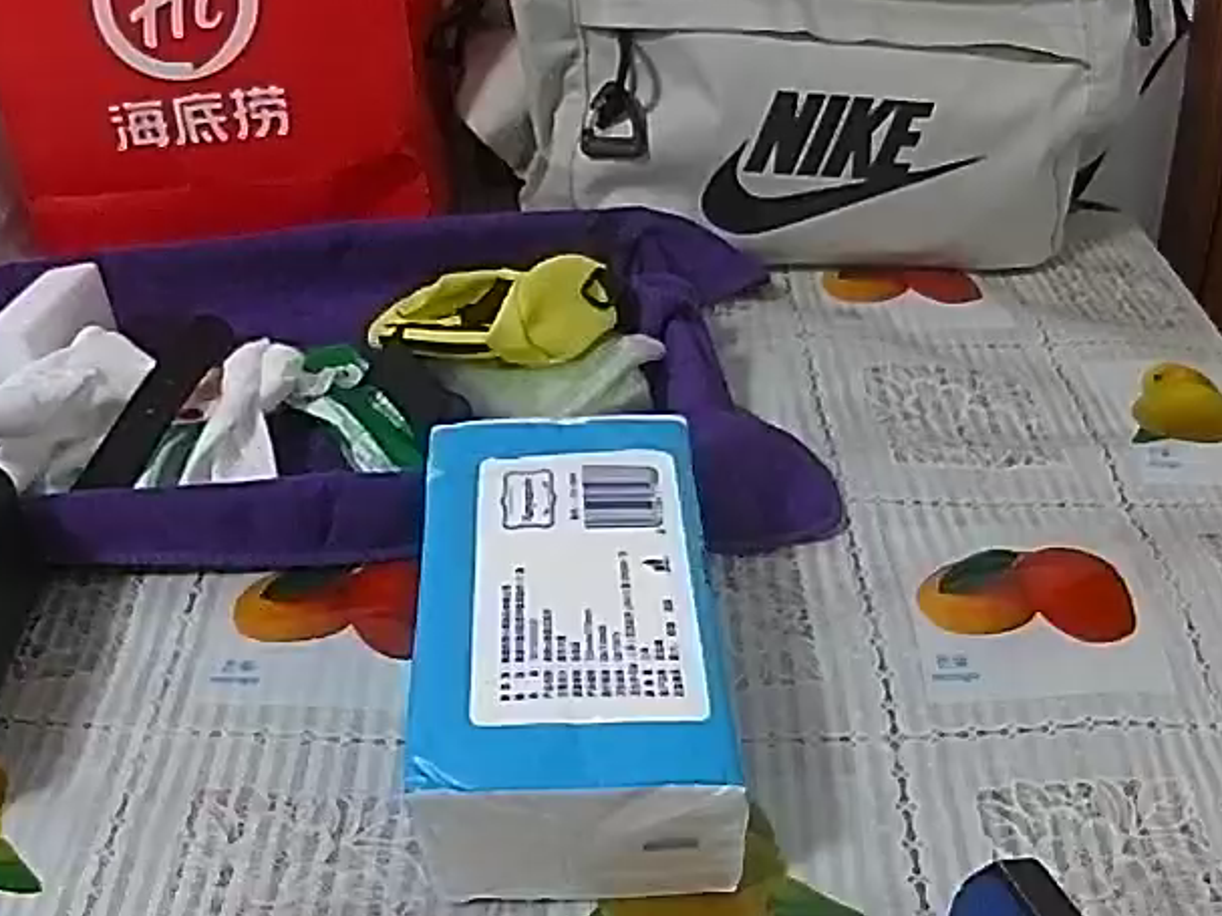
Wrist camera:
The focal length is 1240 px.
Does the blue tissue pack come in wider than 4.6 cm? Yes.
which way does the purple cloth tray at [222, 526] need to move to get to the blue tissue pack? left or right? Right.
